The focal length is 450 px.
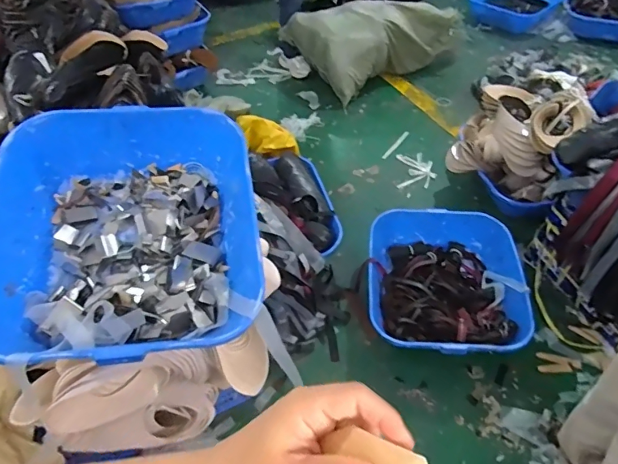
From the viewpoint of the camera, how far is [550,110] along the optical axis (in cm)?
158.9

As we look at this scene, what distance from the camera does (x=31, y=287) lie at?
34.84 inches

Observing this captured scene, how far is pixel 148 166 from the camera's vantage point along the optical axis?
110.6cm

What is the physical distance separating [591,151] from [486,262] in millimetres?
526

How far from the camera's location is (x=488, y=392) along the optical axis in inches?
56.24

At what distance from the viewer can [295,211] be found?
1721mm

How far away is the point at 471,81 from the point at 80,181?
6.646 feet

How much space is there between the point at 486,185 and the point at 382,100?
0.80 metres

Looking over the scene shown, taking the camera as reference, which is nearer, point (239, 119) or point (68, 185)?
point (68, 185)

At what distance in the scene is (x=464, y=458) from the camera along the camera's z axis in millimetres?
1314

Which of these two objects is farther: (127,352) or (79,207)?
(79,207)

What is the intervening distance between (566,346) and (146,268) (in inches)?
52.02

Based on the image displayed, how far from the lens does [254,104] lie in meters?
2.46

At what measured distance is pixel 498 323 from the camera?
1481 millimetres

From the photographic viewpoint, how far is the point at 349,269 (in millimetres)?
1711

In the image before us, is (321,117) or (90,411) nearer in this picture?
(90,411)

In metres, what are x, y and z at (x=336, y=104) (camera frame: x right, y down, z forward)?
(0.144, -0.667, 2.388)

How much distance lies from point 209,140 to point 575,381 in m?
1.31

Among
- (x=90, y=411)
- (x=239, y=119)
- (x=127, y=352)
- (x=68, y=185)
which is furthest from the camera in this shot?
(x=239, y=119)

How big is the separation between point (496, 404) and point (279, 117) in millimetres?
1690

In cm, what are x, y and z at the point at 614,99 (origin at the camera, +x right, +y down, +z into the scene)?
(131.3, -56.8, 195.5)

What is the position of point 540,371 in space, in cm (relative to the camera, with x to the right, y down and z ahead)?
(73.0, 44.0, 143.5)

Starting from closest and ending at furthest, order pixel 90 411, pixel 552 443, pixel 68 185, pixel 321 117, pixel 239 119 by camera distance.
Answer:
pixel 90 411 < pixel 68 185 < pixel 552 443 < pixel 239 119 < pixel 321 117
